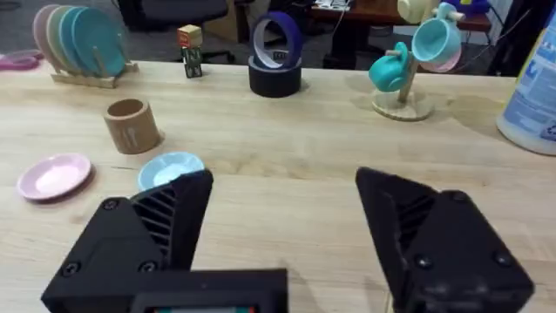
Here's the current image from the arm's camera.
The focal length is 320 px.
1. What's nearer the camera in this picture, the point at (124, 20) or the cup at (132, 125)? Answer in JSON.
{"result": "cup at (132, 125)"}
2. If you stretched a string from the point at (254, 234) straight to the point at (124, 20), how long would it be in cm? Answer in JSON.
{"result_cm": 358.3}
3. Along the viewing direction, how far away is the point at (32, 174) in cm? Answer in JSON.
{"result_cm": 39.8}
4. Quick one: depth of the point at (296, 291) in cm? Answer in JSON.
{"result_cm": 29.3}
